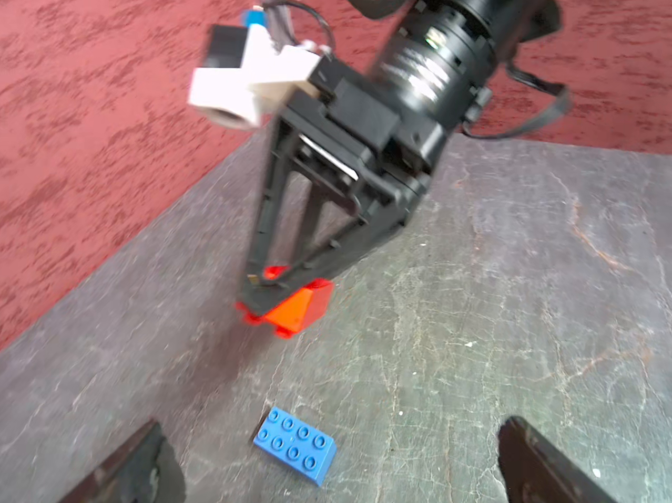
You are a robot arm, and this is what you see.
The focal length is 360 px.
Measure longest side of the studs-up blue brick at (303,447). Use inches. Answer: 2.6 inches
